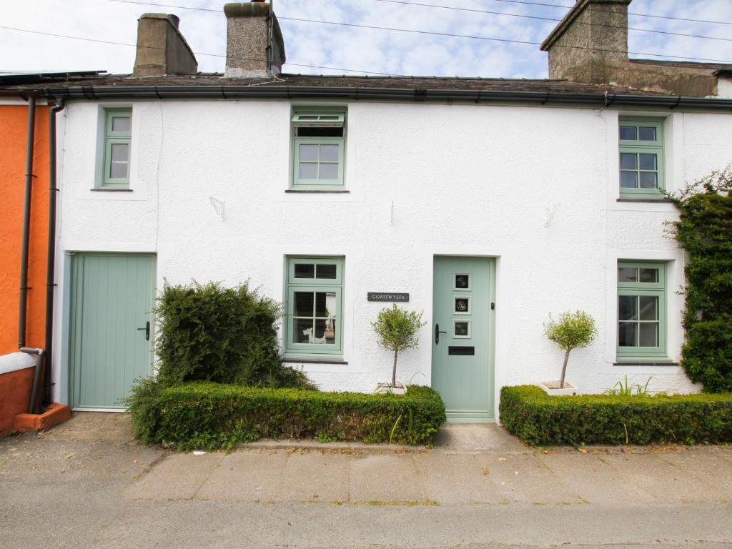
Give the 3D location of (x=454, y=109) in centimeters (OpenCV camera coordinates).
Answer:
(135, -253, 620)

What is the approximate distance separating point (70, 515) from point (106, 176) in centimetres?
481

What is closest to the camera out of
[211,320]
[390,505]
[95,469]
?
[390,505]

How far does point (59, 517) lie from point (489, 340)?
5429mm

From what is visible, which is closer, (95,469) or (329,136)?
(95,469)

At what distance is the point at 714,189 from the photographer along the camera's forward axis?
6023mm

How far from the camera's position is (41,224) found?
6113 mm

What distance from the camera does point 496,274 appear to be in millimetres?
6195

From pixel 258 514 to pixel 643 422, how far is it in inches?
189

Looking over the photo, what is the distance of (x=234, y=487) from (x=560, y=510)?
320cm

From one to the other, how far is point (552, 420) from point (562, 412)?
0.18m

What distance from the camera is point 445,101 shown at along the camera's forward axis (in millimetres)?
6188

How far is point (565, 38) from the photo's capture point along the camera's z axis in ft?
27.4

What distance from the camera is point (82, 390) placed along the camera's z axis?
6.18 meters

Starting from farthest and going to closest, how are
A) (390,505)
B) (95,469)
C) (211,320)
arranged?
1. (211,320)
2. (95,469)
3. (390,505)

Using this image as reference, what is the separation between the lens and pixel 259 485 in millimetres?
4184

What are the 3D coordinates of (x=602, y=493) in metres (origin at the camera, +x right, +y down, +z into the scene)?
(2.42, 2.23, 4.12)

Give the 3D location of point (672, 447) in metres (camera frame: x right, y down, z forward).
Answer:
(3.95, 2.22, 5.20)

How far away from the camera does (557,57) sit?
8641mm

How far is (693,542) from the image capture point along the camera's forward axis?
10.9ft

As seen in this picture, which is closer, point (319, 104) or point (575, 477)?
point (575, 477)

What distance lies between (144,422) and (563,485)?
496 centimetres

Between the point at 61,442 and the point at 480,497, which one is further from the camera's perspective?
the point at 61,442
